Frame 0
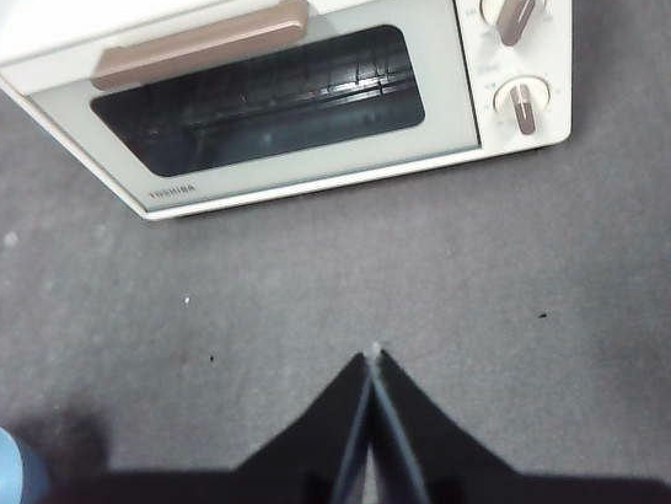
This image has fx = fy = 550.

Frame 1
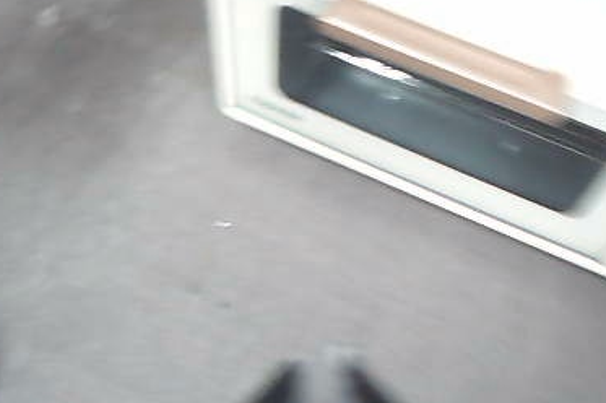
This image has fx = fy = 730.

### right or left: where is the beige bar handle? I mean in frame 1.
right

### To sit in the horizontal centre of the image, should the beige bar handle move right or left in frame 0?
right

